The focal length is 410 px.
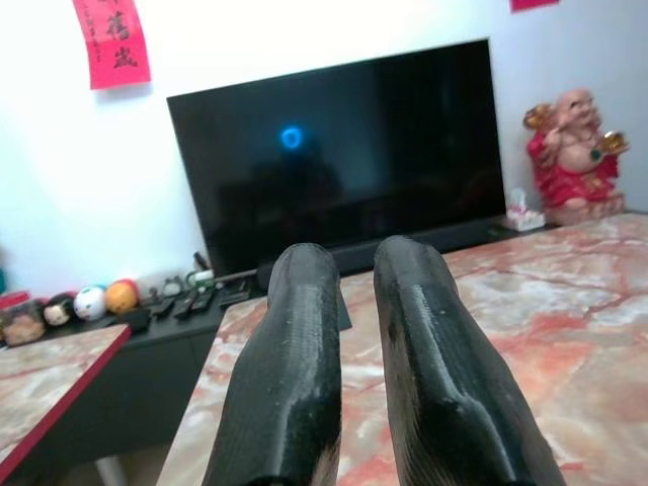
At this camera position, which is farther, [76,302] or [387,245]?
[76,302]

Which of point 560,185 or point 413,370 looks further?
point 560,185

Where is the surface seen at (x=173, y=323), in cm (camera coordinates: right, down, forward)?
(-47.0, 24.0, 125.0)

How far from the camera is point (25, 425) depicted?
55.7cm

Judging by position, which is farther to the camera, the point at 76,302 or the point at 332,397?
the point at 76,302

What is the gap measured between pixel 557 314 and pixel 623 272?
161 mm

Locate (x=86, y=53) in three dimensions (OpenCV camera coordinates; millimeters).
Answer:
(-811, -646, 1369)

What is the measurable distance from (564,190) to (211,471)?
1.59m

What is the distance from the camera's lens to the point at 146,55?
1394mm

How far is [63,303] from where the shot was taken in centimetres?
145.9

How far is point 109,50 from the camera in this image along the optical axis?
138.0 centimetres

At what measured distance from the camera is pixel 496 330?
523 mm

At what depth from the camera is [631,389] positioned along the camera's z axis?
369 millimetres

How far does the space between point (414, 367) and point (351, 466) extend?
338mm

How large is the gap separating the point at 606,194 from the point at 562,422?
4.319 ft

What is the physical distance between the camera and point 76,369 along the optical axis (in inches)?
28.13

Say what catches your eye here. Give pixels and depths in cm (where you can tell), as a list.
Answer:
- red figurine [573, 152]: 138.3 cm
- big dark television [344, 162]

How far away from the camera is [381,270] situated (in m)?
0.09
